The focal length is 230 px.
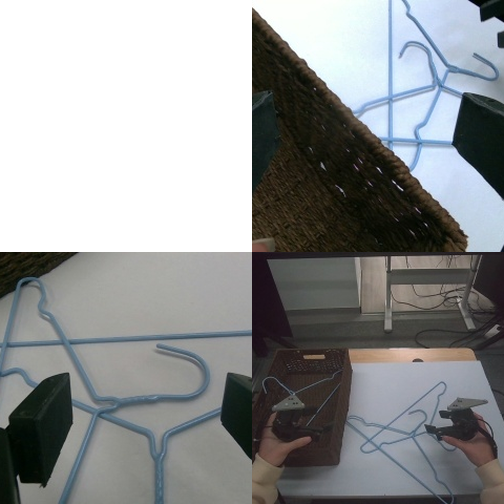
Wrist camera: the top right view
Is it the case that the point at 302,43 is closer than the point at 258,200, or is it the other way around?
the point at 258,200

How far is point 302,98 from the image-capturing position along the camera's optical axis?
0.574ft

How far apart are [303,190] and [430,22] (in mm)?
401

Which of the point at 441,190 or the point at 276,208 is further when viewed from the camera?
the point at 441,190

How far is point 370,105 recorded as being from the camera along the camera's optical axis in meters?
0.306

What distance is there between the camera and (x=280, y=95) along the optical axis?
21.1 centimetres

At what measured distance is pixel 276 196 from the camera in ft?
0.683

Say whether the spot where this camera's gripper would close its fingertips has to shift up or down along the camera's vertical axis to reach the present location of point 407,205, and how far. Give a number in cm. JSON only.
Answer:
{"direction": "down", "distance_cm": 5.1}

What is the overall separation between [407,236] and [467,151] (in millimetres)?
93

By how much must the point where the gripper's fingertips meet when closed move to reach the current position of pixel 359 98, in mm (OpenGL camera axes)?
(-19, 33, -200)

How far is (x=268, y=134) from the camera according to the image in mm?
87

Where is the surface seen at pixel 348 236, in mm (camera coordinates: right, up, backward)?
(-28, -103, -209)

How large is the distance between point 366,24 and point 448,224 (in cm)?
36.8

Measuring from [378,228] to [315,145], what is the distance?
9.3 centimetres

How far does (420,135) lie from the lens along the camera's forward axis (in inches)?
11.95

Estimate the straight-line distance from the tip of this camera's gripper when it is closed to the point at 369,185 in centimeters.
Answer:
7.5

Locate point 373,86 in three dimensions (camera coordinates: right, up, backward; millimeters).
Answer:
(-8, 56, -327)

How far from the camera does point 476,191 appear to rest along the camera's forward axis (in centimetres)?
28.2

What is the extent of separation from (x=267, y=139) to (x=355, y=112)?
0.679ft

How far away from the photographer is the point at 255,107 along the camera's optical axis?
7.8 cm

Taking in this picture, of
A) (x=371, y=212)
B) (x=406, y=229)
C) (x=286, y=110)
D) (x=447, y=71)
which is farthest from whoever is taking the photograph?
(x=447, y=71)

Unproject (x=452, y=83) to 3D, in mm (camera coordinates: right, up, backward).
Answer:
(117, 68, -379)

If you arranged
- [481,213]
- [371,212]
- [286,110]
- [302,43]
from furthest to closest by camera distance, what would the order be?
[302,43] > [481,213] > [286,110] > [371,212]

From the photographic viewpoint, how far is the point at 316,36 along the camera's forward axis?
13.80 inches

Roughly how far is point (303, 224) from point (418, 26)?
1.293ft

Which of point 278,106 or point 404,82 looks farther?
point 404,82

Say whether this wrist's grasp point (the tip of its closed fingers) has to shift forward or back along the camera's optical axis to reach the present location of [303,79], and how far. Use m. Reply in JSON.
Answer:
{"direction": "forward", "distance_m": 0.048}
